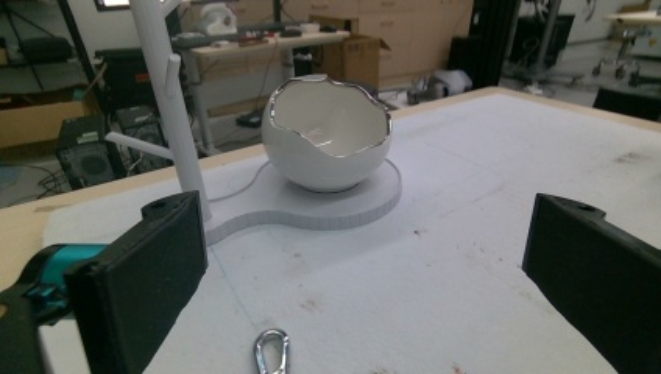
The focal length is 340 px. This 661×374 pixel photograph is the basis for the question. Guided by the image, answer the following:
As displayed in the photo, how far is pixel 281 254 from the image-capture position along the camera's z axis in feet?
0.966

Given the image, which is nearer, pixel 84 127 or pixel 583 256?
pixel 583 256

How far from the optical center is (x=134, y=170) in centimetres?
147.1

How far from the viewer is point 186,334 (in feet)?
0.746

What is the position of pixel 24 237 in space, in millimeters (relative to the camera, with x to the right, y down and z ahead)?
(-324, 53, 355)

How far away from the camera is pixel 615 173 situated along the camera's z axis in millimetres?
417

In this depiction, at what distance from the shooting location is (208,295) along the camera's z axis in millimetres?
256

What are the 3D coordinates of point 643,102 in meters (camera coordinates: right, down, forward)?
(1.496, -0.408, 1.610)

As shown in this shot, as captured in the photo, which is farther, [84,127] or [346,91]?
[84,127]

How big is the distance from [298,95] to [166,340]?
10.21 inches

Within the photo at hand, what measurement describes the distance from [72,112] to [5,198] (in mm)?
610

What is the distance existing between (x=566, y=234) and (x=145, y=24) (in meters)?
0.271

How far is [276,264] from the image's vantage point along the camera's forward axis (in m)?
0.286

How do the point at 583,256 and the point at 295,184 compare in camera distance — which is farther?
the point at 295,184

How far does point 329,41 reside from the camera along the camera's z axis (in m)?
1.677

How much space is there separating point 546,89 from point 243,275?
3.615 meters

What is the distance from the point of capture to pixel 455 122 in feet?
1.883
